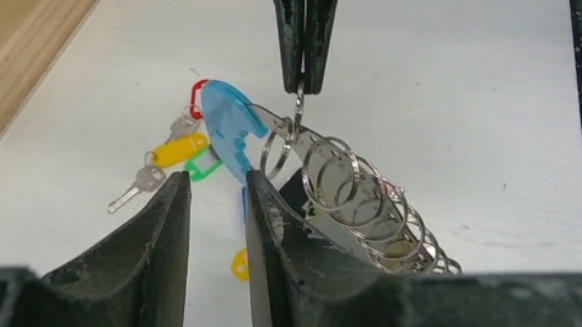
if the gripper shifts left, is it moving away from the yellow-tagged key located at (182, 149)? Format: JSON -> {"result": false}
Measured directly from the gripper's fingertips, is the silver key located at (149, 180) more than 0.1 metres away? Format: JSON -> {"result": true}
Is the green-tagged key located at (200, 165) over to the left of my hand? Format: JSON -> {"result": true}
